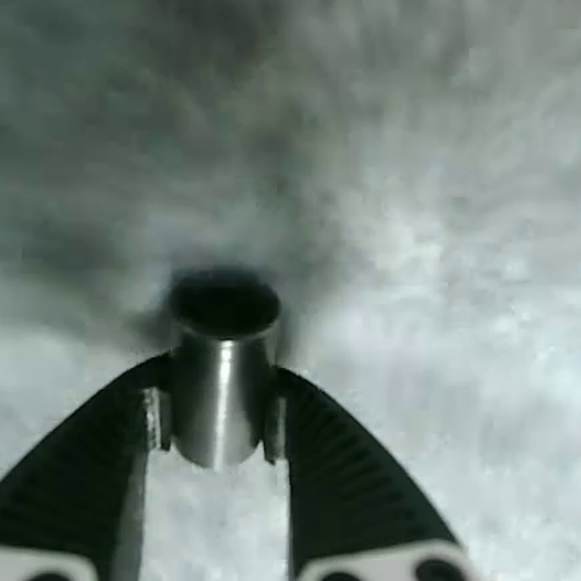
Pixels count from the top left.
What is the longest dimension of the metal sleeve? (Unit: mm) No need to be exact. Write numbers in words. forty millimetres
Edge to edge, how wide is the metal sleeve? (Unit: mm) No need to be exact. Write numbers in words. twenty millimetres
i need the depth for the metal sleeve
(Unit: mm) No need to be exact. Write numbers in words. one hundred seven millimetres
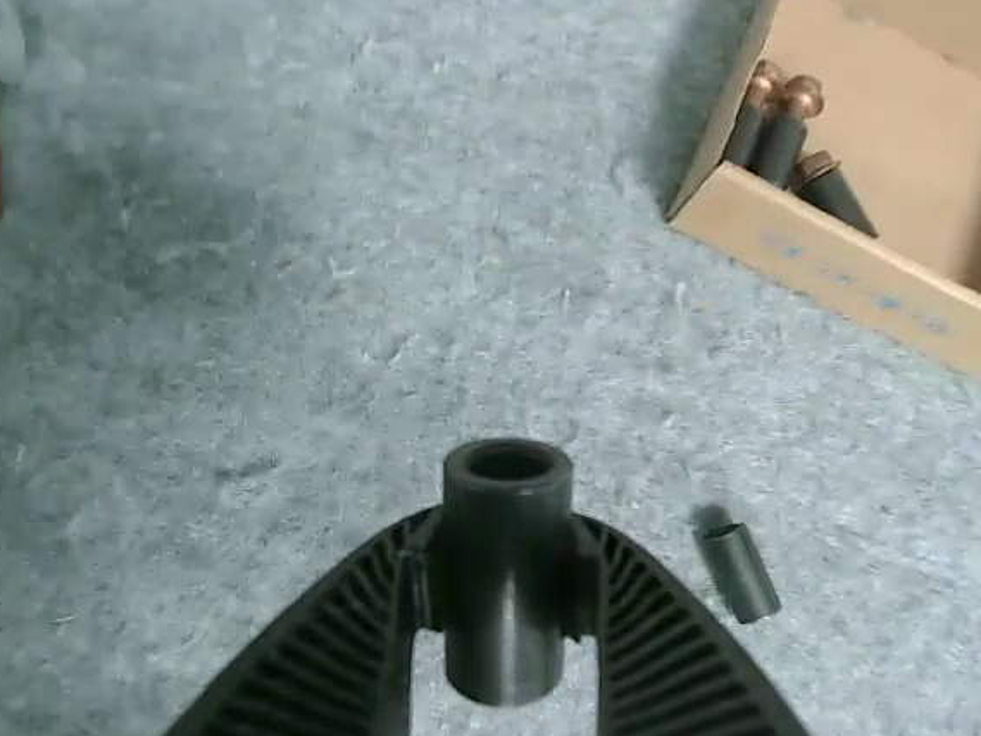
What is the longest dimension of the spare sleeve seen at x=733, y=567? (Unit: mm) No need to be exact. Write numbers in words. forty-six millimetres
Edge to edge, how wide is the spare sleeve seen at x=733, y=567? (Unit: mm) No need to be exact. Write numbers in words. nineteen millimetres
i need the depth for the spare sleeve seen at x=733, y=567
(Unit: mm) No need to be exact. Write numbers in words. two hundred eighty-eight millimetres
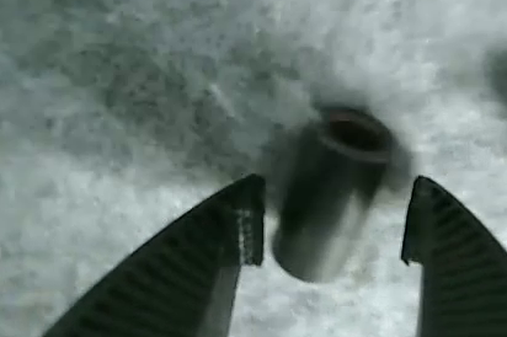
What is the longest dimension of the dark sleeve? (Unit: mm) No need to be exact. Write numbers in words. forty millimetres
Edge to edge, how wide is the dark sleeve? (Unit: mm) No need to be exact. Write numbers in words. nineteen millimetres
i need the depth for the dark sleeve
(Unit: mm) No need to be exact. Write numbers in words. one hundred fourteen millimetres
